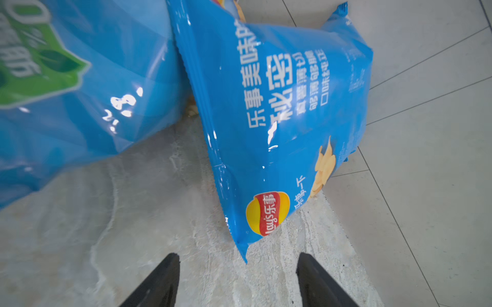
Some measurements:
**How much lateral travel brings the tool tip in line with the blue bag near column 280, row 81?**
About 2.1 centimetres right, I think.

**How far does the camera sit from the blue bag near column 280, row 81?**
Somewhere near 9.0 centimetres.

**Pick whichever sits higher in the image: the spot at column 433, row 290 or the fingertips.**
The fingertips are higher in the image.

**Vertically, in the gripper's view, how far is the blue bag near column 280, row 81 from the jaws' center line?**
You need 8.3 centimetres up.

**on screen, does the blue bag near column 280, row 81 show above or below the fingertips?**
The blue bag near column 280, row 81 appears above the fingertips in the frame.

